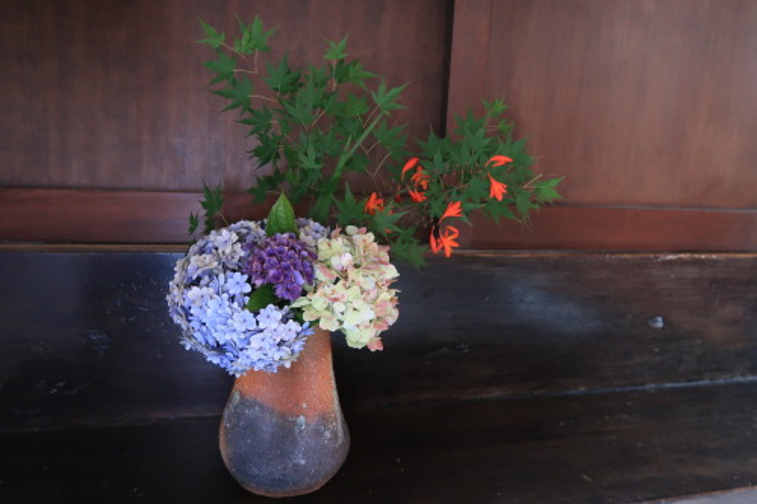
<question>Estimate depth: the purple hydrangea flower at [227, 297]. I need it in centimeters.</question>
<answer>92.9</answer>
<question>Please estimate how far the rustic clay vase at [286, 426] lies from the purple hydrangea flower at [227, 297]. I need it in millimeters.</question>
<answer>210</answer>
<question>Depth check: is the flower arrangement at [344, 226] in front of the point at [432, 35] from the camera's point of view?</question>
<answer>yep</answer>
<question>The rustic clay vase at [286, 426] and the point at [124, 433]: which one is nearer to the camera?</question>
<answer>rustic clay vase at [286, 426]</answer>
